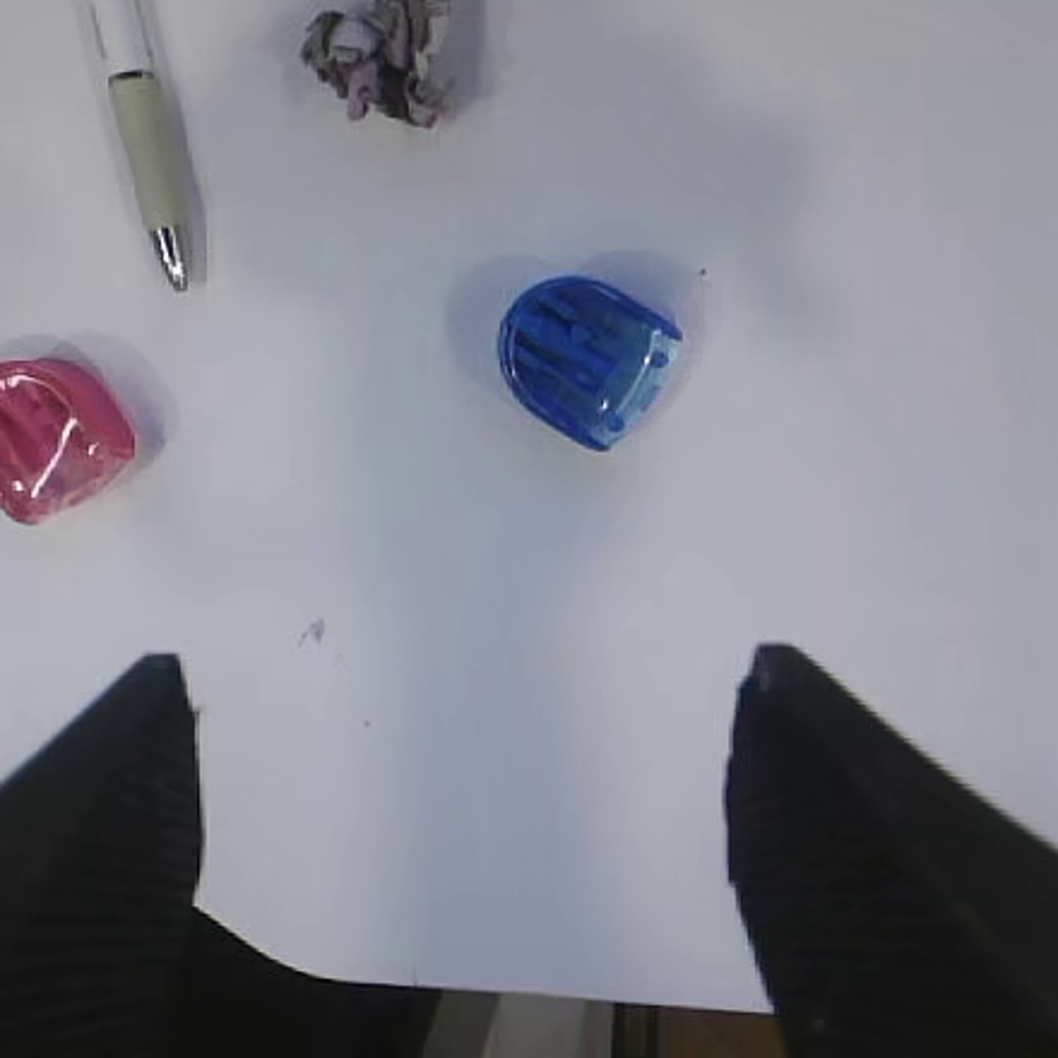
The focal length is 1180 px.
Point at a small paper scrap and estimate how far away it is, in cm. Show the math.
Pixel: (373, 54)
Edge pixels: (318, 15), (447, 22)
Span in pixels = sqrt((447 - 318)**2 + (22 - 15)**2) = 129 px
Actual span ~ 3.2 cm
Depth = focal length * actual span / span in pixels = 1180 * 3.2 / 129 = 29.3 cm
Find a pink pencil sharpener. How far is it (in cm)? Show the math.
Pixel: (46, 431)
Edge pixels: (9, 361), (79, 501)
Span in pixels = sqrt((79 - 9)**2 + (501 - 361)**2) = 157 px
Actual span ~ 4.0 cm
Depth = focal length * actual span / span in pixels = 1180 * 4.0 / 157 = 30.1 cm
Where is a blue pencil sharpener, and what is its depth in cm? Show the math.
Pixel: (587, 354)
Edge pixels: (511, 311), (653, 401)
Span in pixels = sqrt((653 - 511)**2 + (401 - 311)**2) = 168 px
Actual span ~ 4.0 cm
Depth = focal length * actual span / span in pixels = 1180 * 4.0 / 168 = 28.1 cm
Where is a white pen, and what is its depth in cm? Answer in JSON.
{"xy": [155, 150], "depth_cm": 29.9}
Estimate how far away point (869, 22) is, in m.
0.276
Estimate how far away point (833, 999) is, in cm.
9.2
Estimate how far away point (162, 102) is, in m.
0.302
